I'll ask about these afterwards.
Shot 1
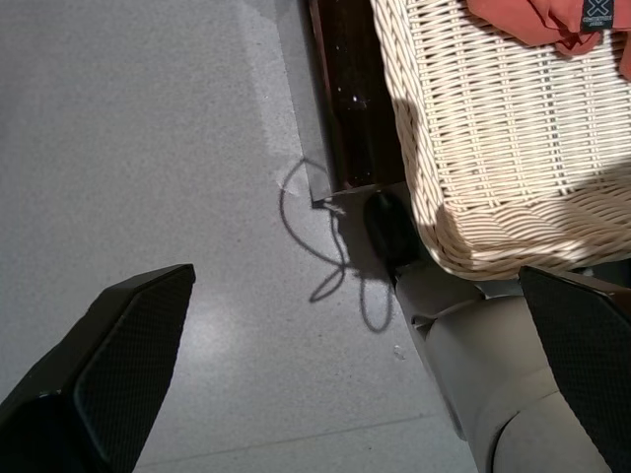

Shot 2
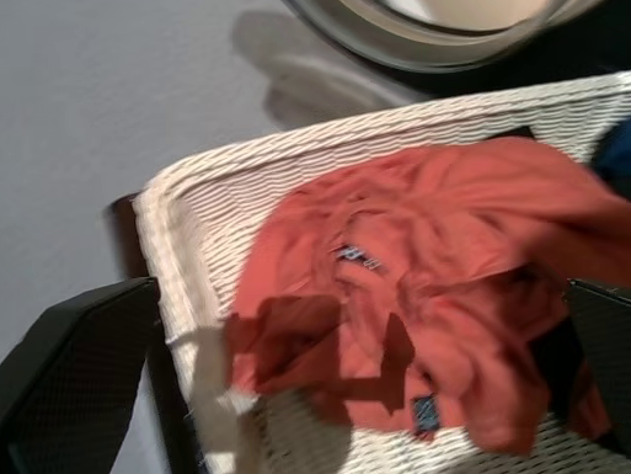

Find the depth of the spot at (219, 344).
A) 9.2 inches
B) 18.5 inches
A

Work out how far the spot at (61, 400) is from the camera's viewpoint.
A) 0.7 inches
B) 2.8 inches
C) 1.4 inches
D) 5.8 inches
B

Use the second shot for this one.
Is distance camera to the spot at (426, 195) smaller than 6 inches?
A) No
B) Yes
A

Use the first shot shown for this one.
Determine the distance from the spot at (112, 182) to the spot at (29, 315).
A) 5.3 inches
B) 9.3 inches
B

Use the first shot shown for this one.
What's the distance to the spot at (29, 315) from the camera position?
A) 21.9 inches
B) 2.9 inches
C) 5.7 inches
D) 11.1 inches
A

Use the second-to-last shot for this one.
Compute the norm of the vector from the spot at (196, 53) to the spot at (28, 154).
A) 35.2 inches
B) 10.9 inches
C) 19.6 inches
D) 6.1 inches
B

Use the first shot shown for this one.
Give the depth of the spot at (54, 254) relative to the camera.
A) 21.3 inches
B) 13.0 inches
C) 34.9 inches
A

